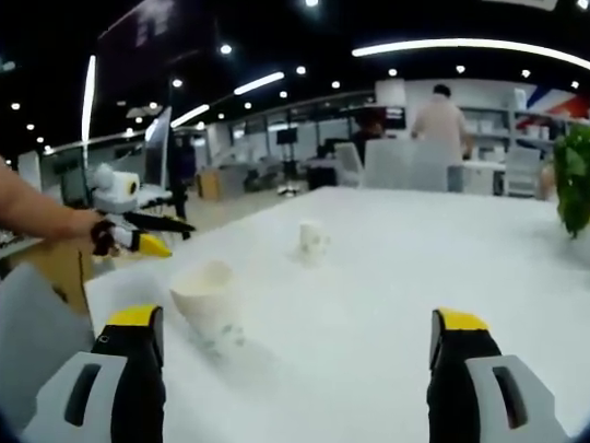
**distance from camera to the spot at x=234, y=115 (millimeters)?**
5280 millimeters

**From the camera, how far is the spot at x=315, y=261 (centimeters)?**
45.7 centimeters

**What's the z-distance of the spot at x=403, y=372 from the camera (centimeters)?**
18.9 centimeters

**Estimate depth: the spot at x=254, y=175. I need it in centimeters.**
575.8 centimeters

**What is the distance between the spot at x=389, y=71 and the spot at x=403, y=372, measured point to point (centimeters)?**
517.5 centimeters

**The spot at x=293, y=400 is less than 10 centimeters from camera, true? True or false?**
false

